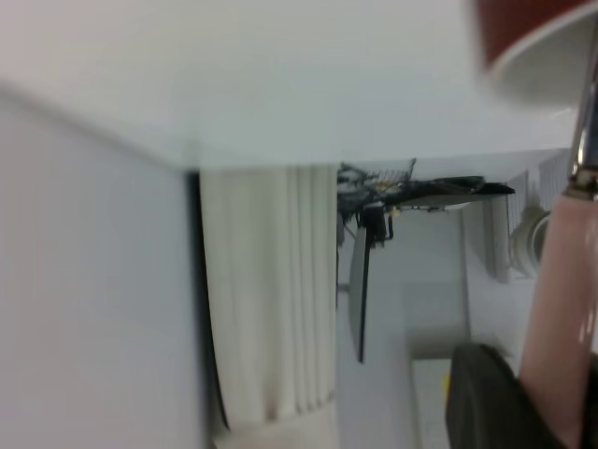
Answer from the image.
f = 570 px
1. What's the as-the-crow-flies distance from pixel (378, 266) to pixel (305, 142)? In mm, please. No need to be exact.
1950 mm
2. Depth of pixel (451, 277) from the viewer? In mm, please. No need to be exact.
2376 mm
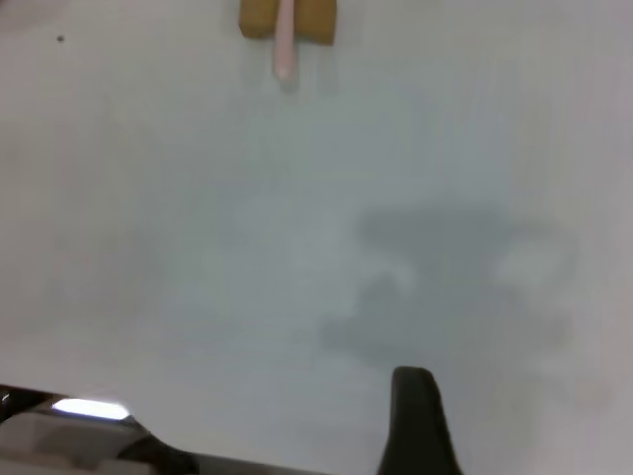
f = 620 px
3. What's the as-the-crow-flies distance from pixel (115, 200) to the pink spoon @ (284, 42)? In mm, please. No need to be exact.
159 mm
4. Depth of the pink spoon @ (284, 42) from the viewer? In mm, please. No need to be exact.
404 mm
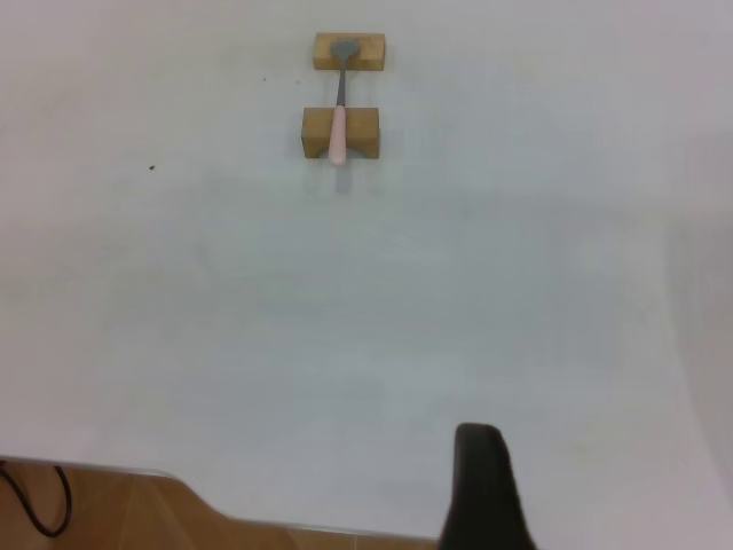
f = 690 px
5. What's the as-the-crow-flies distance from pixel (372, 448) to the pink spoon @ (339, 109)? In mm, please. No need to be exact.
266 mm
6. Depth of the pink spoon @ (339, 109) from the viewer? In mm, please. No need to be exact.
556 mm
